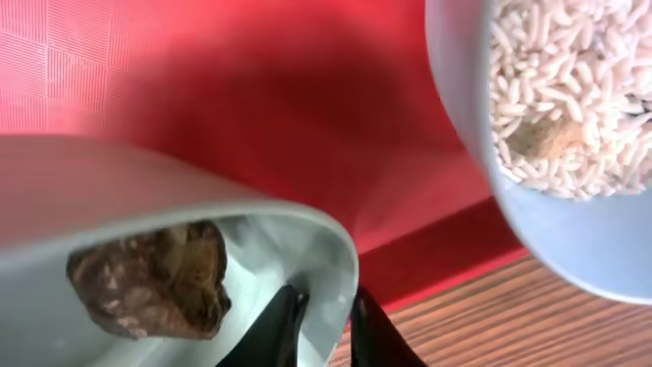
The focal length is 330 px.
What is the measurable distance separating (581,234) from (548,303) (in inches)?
3.43

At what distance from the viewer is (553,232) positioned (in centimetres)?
7.4

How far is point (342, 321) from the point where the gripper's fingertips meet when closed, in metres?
0.012

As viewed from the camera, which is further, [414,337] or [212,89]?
[414,337]

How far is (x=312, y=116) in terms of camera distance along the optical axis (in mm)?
90

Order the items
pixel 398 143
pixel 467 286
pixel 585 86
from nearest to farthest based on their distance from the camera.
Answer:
1. pixel 585 86
2. pixel 398 143
3. pixel 467 286

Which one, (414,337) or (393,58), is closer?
(393,58)

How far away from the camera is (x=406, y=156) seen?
99 millimetres

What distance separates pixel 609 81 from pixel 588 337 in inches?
5.71

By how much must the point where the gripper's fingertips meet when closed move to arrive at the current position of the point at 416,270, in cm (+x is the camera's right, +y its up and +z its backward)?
(2.9, 0.7, -0.9)

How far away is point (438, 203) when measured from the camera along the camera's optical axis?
10.8 cm

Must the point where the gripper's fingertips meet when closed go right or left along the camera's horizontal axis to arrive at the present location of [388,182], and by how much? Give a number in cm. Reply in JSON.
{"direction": "right", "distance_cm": 2.0}

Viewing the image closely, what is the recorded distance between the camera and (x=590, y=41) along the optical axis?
0.070m

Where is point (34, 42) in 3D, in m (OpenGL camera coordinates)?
(-0.067, 0.033, -0.075)

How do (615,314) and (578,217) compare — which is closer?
(578,217)

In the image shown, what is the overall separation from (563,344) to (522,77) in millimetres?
152

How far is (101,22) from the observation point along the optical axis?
7.5 cm

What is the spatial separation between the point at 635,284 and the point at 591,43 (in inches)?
2.04

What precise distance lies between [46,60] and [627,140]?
5.53 inches

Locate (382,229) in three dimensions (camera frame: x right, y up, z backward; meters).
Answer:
(0.019, -0.015, -0.110)

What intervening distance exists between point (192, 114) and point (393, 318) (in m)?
0.109

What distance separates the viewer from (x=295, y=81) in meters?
0.085

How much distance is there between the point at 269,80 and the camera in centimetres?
8.5

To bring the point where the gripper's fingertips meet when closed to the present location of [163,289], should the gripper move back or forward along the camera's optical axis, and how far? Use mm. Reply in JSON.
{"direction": "back", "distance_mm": 25}

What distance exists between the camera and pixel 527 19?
6.8 cm

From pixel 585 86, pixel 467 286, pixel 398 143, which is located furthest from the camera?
pixel 467 286

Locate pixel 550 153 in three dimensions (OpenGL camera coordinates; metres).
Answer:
(0.054, 0.008, -0.078)
